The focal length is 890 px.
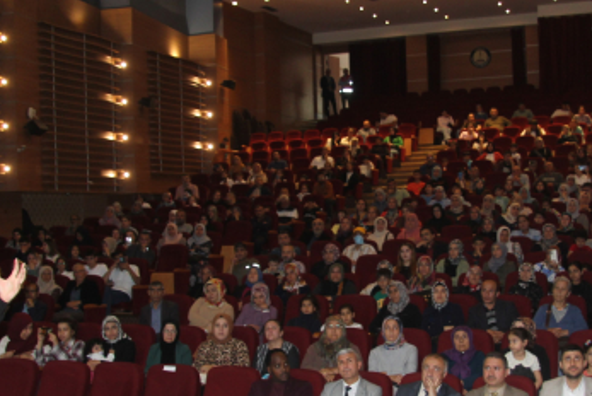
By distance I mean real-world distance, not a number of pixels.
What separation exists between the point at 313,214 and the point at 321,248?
1.37 m

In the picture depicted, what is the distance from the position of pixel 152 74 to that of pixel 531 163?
5970 mm

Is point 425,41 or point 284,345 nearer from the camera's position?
point 284,345

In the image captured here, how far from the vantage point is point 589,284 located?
21.8 ft

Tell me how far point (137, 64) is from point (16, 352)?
24.6ft

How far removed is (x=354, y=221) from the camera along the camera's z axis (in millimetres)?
10156

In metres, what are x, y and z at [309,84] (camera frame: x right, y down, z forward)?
(0.33, -2.61, 20.52)

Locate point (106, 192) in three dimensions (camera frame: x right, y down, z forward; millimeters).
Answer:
(-2686, -83, 12921)

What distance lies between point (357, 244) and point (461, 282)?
1.66m

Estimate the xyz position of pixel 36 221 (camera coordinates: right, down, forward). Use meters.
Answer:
(-3.50, 0.31, 12.34)

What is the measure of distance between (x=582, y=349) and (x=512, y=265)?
2.44 m

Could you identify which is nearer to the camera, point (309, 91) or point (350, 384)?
point (350, 384)

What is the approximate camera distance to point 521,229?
8581 millimetres

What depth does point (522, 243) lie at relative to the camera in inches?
321

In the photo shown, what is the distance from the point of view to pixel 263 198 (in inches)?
439

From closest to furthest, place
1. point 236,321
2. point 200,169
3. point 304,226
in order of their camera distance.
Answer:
point 236,321 → point 304,226 → point 200,169

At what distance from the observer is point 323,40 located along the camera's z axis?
2088 cm

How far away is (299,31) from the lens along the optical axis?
20016mm

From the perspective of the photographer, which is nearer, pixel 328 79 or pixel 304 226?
pixel 304 226

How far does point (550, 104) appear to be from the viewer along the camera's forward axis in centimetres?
1770

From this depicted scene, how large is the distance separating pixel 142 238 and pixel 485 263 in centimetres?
396

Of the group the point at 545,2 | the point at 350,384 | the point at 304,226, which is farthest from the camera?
the point at 545,2

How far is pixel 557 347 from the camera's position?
18.1 feet
